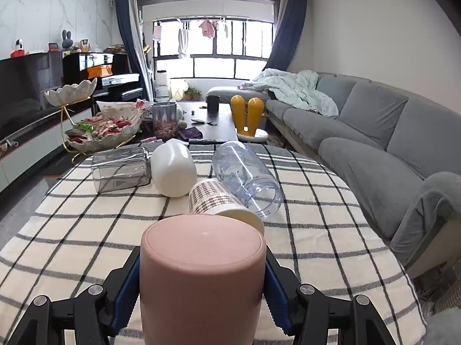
(1) need width of the white cup at (174, 175)
I need it in inches. Format: JSON
Solution: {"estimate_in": 2.5}
(2) Which one is closer up, the white cup at (174, 175) or the patterned paper cup at (209, 197)? Format: JSON
Solution: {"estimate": "patterned paper cup"}
(3) Could you estimate how far the pink cup at (202, 264) is from the camera, in inches? Format: JSON
Solution: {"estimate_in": 3.0}
